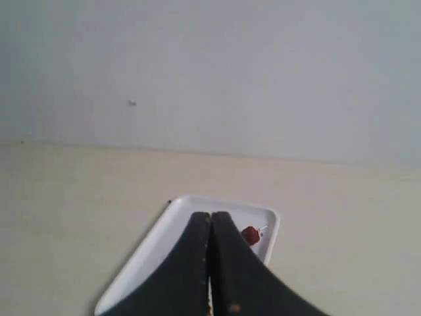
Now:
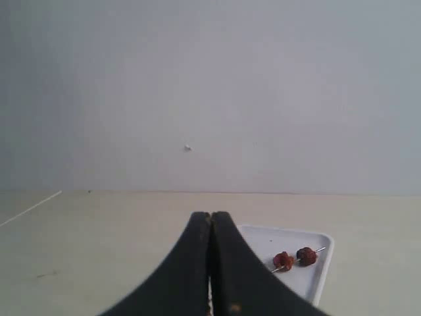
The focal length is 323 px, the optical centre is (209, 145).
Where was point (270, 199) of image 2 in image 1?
[219, 163]
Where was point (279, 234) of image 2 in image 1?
[227, 207]
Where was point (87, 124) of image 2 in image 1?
[10, 69]
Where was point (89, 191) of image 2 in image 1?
[21, 144]
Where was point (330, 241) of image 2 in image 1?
[276, 218]
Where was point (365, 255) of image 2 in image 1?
[308, 233]
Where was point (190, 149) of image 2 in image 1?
[135, 104]
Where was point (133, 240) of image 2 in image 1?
[70, 210]
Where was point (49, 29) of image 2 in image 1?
out of view
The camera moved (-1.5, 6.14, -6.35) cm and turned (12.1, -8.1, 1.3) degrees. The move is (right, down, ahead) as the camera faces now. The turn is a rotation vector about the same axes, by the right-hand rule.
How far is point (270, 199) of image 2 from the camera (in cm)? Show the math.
In image 1: (219, 163)
Lens distortion: small
Corrected for the turn = (219, 163) rotated by (-12.1, 8.1, -1.3) degrees = (268, 233)
Parallax in y = 233 − 199 = 34 px
Pixels from centre = 233 − 145 = 88 px
Depth = (focal length × move down − pixels from centre × move ahead) ÷ parallax = (323 × 6.14 − 88 × (-6.35)) ÷ 34 = (1983.22 − (-558.8)) ÷ 34 = 2542.02 ÷ 34 = 74.8 cm
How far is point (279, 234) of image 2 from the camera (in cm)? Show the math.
In image 1: (227, 207)
Lens distortion: small
Corrected for the turn = (227, 207) rotated by (-12.1, 8.1, -1.3) degrees = (279, 283)
Parallax in y = 283 − 234 = 49 px
Pixels from centre = 283 − 145 = 138 px
Depth = (focal length × move down − pixels from centre × move ahead) ÷ parallax = (323 × 6.14 − 138 × (-6.35)) ÷ 49 = (1983.22 − (-876.3)) ÷ 49 = 2859.52 ÷ 49 = 58.4 cm
